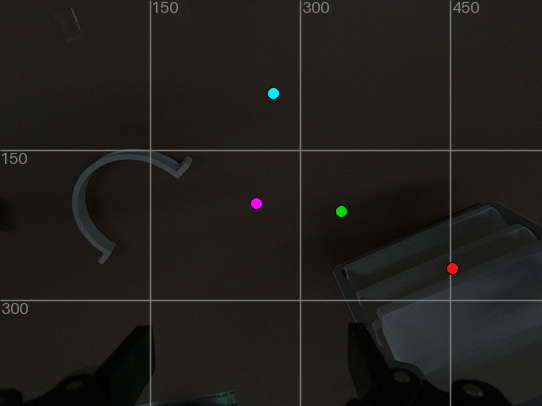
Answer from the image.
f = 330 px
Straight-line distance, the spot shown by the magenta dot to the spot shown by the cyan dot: 15.4 centimeters.
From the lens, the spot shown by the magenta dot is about 47.4 centimeters away.
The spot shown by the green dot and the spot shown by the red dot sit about 17.1 centimeters from each other.
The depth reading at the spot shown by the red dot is 45.4 centimeters.
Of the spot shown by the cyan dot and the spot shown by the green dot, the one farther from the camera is the spot shown by the green dot.
